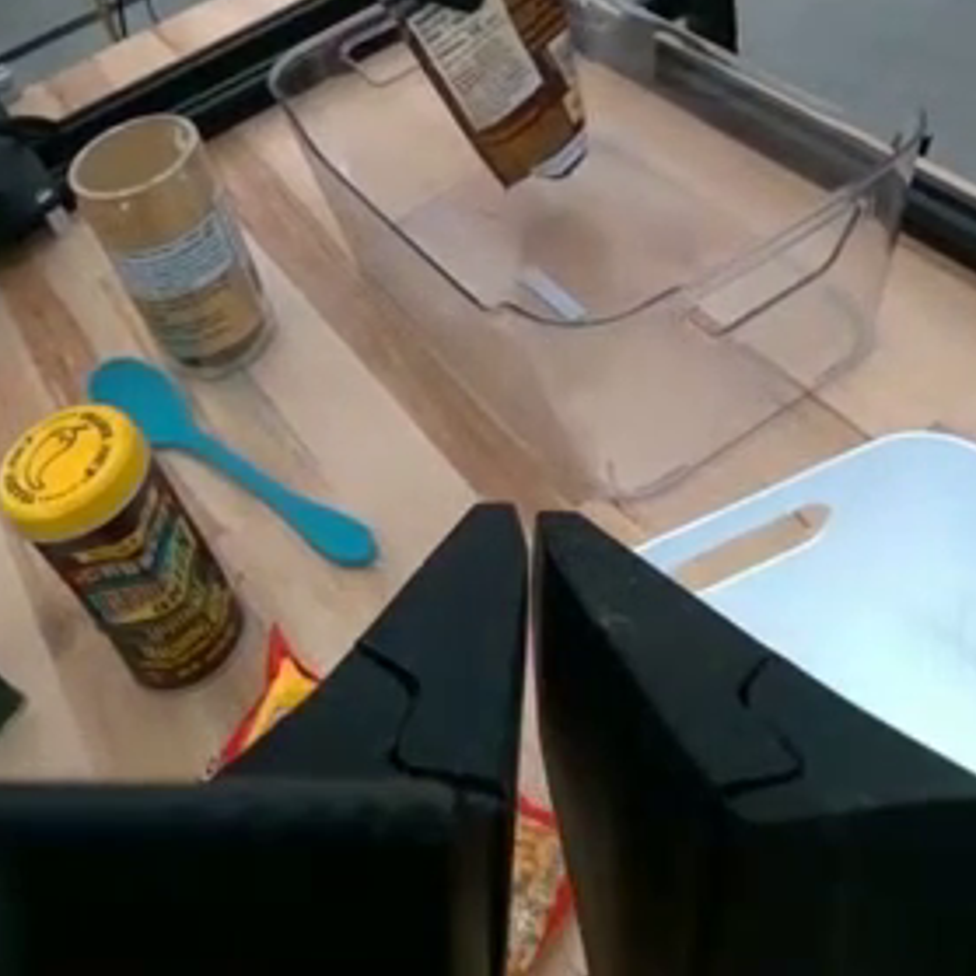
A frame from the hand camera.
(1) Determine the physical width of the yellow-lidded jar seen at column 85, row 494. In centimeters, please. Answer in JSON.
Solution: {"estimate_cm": 4.4}
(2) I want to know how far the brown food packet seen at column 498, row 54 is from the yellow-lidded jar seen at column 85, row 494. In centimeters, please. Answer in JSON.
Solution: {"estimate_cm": 27.3}
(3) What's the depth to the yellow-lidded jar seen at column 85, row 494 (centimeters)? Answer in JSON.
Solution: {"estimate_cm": 35.4}
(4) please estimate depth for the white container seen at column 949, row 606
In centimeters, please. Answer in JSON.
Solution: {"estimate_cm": 36.1}
